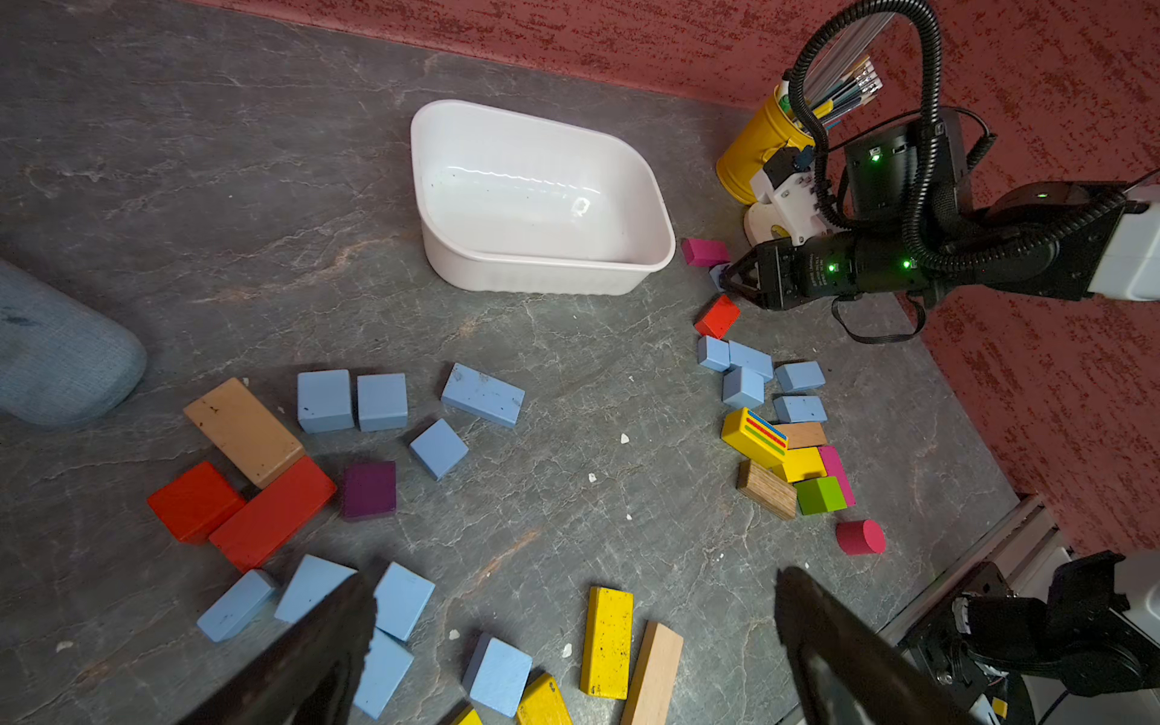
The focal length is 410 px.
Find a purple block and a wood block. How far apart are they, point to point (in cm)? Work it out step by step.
Purple block: pixel (368, 481), depth ≈ 25.4 cm
Wood block: pixel (235, 421), depth ≈ 24.0 cm
Gap in the image plane ≈ 8.0 cm
Depth gap = 25.4 − 24.0 = 1.4 cm
Straight-line distance = √(gap in the image plane² + depth gap²) = √(8.0² + 1.4²) = 8.1 cm
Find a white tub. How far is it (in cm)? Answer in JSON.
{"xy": [541, 205], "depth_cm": 44.3}
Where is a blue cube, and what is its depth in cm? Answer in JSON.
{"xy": [324, 388], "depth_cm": 26.6}
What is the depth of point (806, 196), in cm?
42.3
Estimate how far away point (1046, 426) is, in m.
0.582
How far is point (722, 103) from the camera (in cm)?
73.6
